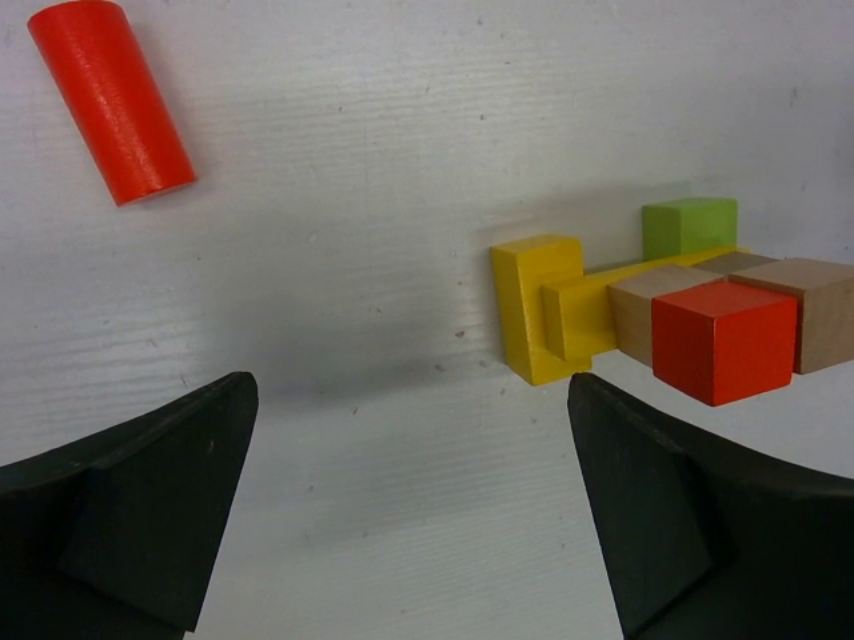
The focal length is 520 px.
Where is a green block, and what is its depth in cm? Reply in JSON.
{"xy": [689, 224], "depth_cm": 19.4}
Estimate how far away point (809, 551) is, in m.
0.056
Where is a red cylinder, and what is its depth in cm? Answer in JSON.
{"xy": [114, 100], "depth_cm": 14.2}
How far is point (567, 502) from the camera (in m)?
0.239
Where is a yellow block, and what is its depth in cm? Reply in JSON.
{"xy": [534, 314], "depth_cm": 18.3}
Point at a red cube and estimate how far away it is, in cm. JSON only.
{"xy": [721, 340], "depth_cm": 13.2}
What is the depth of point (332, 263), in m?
0.187
